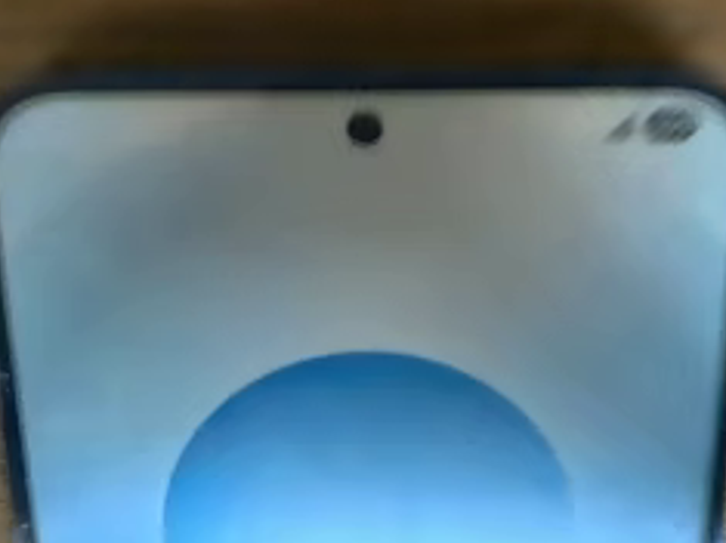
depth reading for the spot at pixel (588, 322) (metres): 0.100
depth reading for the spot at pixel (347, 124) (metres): 0.095
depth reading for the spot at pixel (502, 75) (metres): 0.099
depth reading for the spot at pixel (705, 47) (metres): 0.101
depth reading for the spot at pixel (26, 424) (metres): 0.105
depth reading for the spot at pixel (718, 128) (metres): 0.093
